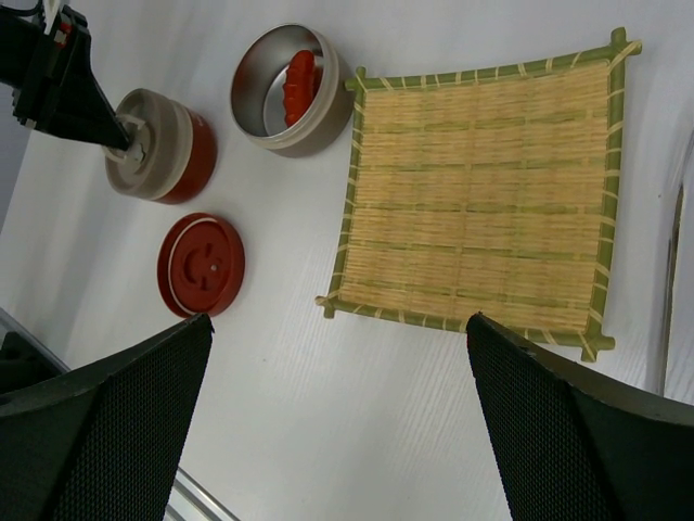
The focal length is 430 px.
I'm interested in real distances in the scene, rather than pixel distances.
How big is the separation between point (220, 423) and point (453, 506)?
0.245 m

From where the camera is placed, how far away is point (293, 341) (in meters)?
0.410

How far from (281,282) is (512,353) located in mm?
330

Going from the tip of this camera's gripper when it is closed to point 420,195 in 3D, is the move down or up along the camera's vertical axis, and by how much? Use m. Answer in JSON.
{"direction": "up", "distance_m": 0.078}

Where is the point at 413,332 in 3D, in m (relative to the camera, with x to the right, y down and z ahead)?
(0.055, 0.057, 0.354)

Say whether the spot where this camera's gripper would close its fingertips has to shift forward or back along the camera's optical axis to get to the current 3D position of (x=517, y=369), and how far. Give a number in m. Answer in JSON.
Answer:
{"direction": "back", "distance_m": 0.039}

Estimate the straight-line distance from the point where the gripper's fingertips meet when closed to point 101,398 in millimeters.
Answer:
80

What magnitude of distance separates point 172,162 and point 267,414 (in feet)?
0.901

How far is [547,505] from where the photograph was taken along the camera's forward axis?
94 mm

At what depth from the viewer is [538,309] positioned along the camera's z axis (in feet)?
0.988

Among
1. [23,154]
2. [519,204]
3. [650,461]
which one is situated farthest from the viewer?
[23,154]

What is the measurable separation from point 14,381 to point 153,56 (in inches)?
18.64

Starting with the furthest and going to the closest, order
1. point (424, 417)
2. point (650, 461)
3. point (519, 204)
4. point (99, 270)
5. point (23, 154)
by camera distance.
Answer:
1. point (23, 154)
2. point (99, 270)
3. point (424, 417)
4. point (519, 204)
5. point (650, 461)

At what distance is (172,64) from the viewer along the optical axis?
54.4cm

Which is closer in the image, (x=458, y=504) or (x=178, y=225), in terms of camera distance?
(x=458, y=504)

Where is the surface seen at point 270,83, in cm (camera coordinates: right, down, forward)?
(-8.0, -19.0, 44.4)

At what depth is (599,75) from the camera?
0.293 metres

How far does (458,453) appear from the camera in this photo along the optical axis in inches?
12.85

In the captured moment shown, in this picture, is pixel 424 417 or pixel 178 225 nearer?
pixel 424 417

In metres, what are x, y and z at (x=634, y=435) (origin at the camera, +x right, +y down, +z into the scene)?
(0.045, 0.027, 0.066)

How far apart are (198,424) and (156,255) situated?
20.7 centimetres

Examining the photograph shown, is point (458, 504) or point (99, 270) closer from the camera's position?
point (458, 504)

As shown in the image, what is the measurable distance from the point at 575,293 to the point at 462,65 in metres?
0.209

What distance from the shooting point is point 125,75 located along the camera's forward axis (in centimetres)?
59.1

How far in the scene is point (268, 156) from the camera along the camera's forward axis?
45.0cm

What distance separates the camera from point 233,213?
46.5cm

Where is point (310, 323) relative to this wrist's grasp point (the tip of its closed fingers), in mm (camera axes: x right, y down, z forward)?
(-31, 36, 253)
